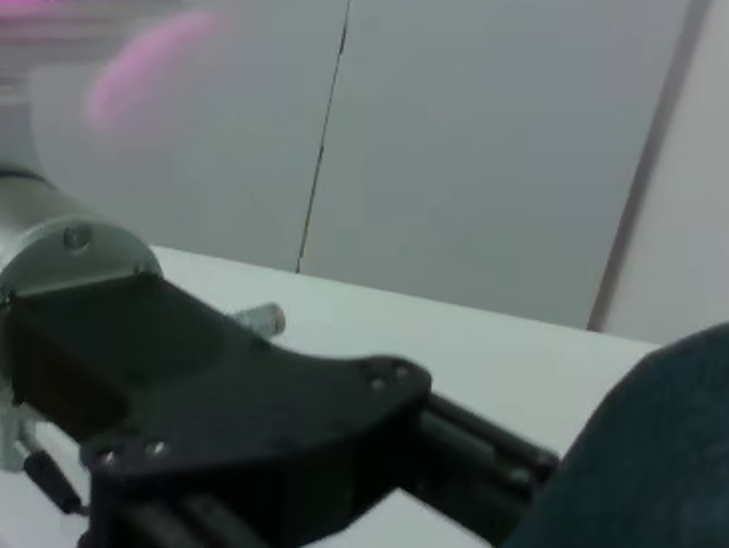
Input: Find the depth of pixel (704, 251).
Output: It's about 43.8 inches away.
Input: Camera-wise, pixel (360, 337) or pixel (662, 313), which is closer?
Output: The closer one is pixel (360, 337).
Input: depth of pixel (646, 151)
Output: Around 49.9 inches.
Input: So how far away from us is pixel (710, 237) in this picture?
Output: 43.4 inches.
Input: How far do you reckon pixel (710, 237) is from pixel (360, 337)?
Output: It's about 22.2 inches.
